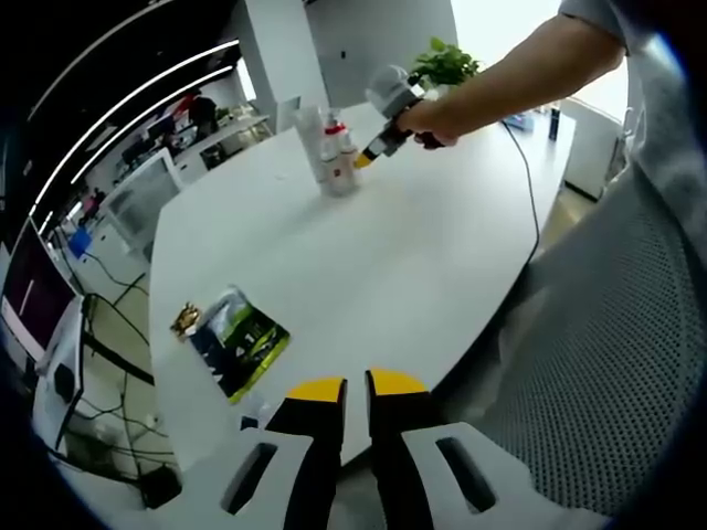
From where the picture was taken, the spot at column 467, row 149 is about 517 millimetres away.
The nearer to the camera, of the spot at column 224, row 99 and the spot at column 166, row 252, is the spot at column 166, row 252.
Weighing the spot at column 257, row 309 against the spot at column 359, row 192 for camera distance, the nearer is the spot at column 257, row 309.
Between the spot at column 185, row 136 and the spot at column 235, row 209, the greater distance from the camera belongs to the spot at column 185, row 136.
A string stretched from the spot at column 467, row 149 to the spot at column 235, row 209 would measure 617 millimetres.
